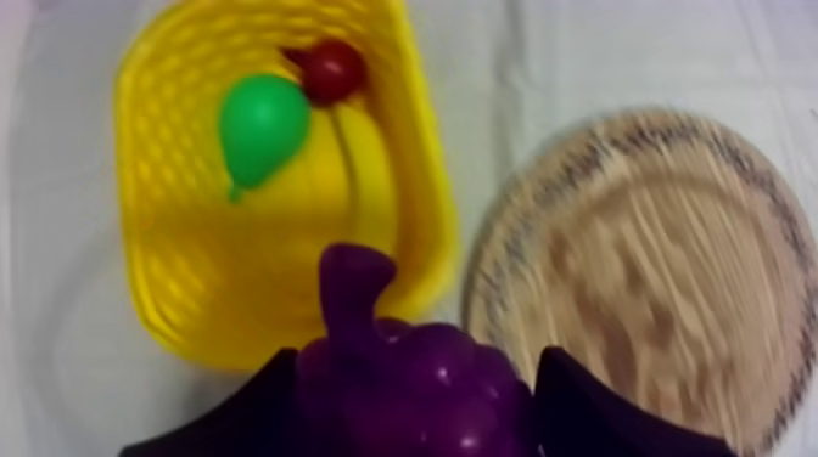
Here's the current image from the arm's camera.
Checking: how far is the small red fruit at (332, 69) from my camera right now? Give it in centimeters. 33 cm
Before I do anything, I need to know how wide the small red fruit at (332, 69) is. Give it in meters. 0.05 m
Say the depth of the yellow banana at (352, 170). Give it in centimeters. 35 cm
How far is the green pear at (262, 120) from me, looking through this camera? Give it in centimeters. 32 cm
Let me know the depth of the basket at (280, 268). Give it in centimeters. 35 cm
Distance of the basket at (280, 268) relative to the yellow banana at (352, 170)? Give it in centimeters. 9 cm
